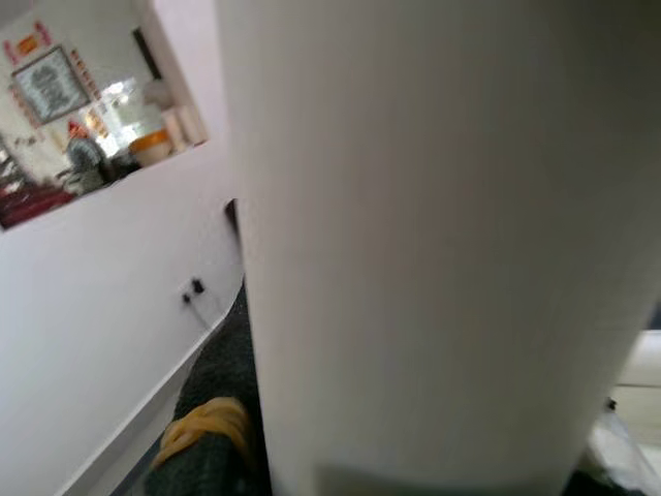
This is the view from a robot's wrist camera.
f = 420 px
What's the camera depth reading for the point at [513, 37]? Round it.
2 inches or so.
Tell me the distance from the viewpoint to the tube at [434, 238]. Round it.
Roughly 2 inches.
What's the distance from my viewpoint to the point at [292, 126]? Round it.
Close to 2 inches.
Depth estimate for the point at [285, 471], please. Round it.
Roughly 3 inches from the viewpoint.
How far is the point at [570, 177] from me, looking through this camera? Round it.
I'd say 2 inches.
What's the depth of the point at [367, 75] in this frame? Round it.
Around 2 inches.
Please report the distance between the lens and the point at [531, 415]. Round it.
I'd estimate 2 inches.
